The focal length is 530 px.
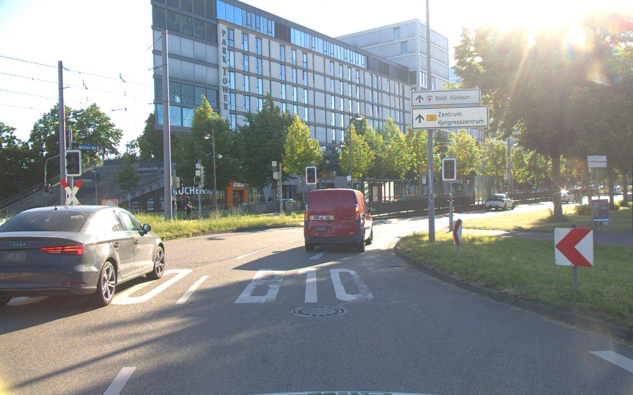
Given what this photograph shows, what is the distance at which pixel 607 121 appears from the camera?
22.4 m

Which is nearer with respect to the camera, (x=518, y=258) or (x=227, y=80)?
(x=518, y=258)

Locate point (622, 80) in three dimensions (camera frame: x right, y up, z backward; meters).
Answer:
(11.83, 4.28, -20.91)

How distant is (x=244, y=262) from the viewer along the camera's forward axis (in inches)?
514

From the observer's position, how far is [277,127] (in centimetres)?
6193

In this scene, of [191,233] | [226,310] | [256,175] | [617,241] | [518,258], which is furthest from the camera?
[256,175]

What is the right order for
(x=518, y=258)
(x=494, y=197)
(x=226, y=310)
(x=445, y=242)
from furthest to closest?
(x=494, y=197), (x=445, y=242), (x=518, y=258), (x=226, y=310)

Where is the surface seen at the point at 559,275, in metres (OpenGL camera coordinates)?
(3.92, -1.28, -8.78)

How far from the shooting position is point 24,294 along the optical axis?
21.0 feet

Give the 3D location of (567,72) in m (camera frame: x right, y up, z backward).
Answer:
(9.98, 4.72, -21.59)

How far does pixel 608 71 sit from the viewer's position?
21702mm

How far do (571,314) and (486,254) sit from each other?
5188 mm

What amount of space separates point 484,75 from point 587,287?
707 inches

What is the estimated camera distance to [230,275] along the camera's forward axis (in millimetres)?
10894

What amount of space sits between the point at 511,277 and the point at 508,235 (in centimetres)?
1245

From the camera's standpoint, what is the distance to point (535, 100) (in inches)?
983

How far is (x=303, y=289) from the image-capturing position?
9177 mm

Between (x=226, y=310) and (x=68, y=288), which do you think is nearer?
(x=68, y=288)

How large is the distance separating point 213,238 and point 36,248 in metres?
13.6

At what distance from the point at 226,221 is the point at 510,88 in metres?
13.9

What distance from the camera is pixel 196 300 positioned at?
27.2 feet

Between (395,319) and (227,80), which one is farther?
(227,80)

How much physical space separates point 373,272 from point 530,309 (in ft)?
14.3
